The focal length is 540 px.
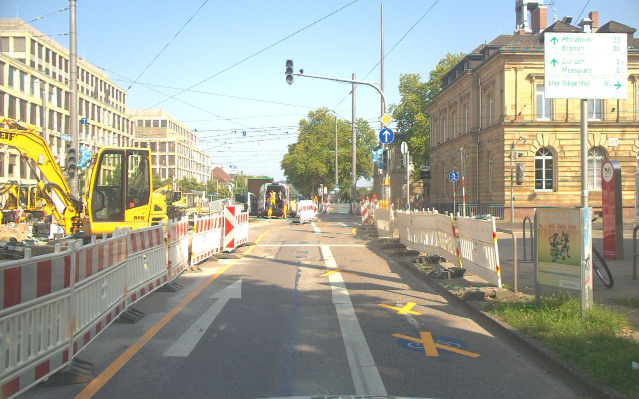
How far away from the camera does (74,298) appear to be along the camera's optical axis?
443 centimetres

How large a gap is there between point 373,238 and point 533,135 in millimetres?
19982

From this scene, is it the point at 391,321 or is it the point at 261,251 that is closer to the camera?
the point at 391,321

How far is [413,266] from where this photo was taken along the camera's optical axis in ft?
37.0

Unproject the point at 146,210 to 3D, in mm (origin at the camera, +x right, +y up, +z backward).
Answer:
(-4107, -313, -12361)

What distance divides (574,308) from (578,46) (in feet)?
9.73

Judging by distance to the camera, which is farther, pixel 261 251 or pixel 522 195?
pixel 522 195

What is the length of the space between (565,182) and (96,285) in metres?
34.4

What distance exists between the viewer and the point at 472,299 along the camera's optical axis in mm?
7541

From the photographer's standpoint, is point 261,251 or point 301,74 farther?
point 301,74

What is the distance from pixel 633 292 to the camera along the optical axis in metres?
7.66

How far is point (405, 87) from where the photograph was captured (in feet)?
261

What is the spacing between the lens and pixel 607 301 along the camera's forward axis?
7.16 m

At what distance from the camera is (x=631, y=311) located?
648 cm

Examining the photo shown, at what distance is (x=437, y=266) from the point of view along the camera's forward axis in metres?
11.0

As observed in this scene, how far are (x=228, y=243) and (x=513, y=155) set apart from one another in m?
25.3

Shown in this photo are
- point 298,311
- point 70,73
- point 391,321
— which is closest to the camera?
point 391,321

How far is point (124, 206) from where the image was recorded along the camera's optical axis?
12146 mm

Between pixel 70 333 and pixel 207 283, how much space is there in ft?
15.9

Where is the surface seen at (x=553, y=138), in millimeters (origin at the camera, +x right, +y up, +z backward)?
(14744, 3557, -34632)

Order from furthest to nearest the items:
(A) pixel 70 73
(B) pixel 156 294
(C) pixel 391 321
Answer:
(A) pixel 70 73 > (B) pixel 156 294 > (C) pixel 391 321

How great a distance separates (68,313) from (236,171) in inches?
376

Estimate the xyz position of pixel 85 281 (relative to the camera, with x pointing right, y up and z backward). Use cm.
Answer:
(-205, -69, -460)
